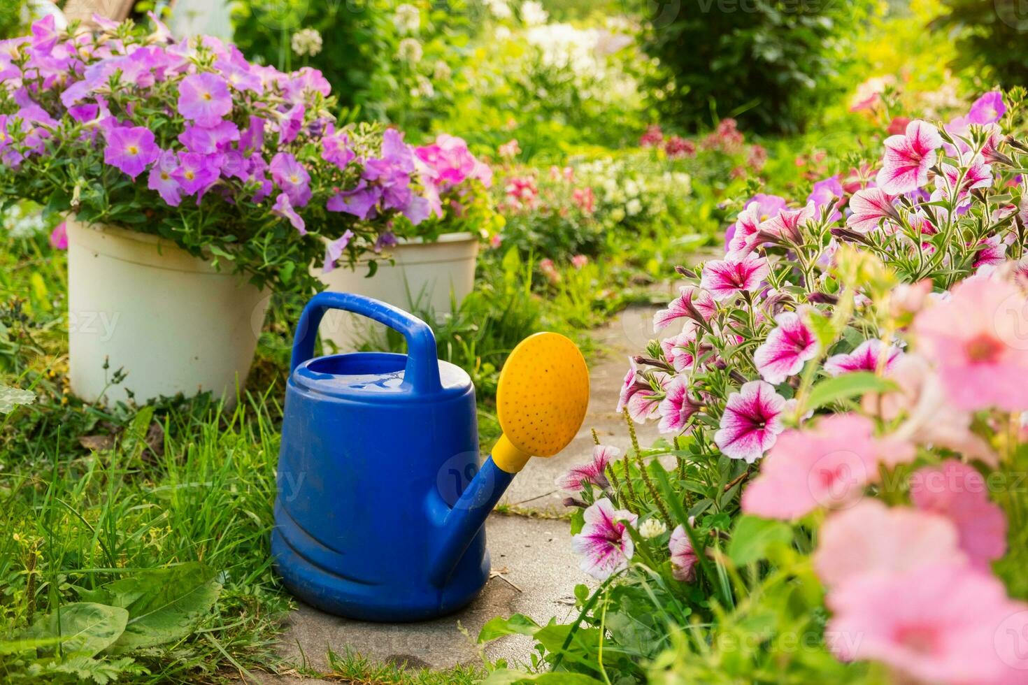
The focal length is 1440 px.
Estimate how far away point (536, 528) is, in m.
1.713
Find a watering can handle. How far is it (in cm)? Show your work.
Position in the image: (384, 315)
Endpoints: (303, 312), (436, 354)
Apparent size = √((436 - 303)² + (354 - 312)²) = 139 px
Actual size ≈ 14.2 cm
Depth = focal length · actual size / apparent size = 1440 · 14.2 / 139 = 147.1 cm
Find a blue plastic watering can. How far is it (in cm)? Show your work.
Position in the image: (404, 465)
Endpoints: (296, 595), (543, 333)
Apparent size = √((543 - 296)² + (595 - 333)²) = 360 px
Actual size ≈ 36.8 cm
Depth = focal length · actual size / apparent size = 1440 · 36.8 / 360 = 147.2 cm
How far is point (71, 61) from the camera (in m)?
1.834
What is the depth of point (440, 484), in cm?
148.2
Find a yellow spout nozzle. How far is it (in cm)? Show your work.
Position in the image: (540, 400)
Endpoints: (515, 472), (561, 335)
Apparent size = √((561 - 515)² + (472 - 335)²) = 145 px
Actual size ≈ 13.9 cm
Depth = focal length · actual size / apparent size = 1440 · 13.9 / 145 = 138.0 cm
